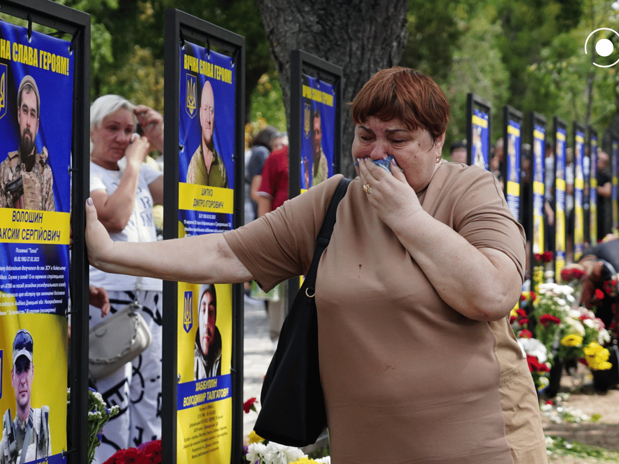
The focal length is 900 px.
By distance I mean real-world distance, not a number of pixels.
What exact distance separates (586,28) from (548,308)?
28.5 feet

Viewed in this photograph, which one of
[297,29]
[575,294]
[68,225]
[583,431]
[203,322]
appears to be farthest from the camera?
[575,294]

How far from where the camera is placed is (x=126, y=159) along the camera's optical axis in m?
4.57

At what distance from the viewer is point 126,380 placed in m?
4.63

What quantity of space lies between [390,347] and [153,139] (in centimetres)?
355

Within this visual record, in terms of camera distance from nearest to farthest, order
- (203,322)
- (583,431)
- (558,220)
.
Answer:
(203,322), (583,431), (558,220)

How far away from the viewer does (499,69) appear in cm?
2882

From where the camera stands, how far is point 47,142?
2801 millimetres

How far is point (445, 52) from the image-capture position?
24.7 meters

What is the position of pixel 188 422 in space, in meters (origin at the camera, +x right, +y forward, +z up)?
(-0.47, 3.53, -0.75)

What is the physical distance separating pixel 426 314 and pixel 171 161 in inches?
57.2

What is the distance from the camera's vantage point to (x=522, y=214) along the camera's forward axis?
9.21m

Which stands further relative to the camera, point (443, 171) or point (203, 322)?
point (203, 322)

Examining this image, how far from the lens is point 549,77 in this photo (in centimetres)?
1730

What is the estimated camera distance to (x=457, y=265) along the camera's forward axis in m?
2.14

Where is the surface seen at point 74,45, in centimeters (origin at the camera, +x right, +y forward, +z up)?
(-75, 289, 60)

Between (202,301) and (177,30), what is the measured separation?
1091 millimetres

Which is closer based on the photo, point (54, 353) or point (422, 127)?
point (422, 127)

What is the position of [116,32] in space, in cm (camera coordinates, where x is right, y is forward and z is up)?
(-410, 1915, 424)

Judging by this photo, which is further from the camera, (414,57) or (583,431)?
(414,57)

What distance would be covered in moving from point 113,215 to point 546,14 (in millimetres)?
15197

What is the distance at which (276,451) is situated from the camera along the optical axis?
3609 millimetres

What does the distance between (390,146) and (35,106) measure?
1.12 metres
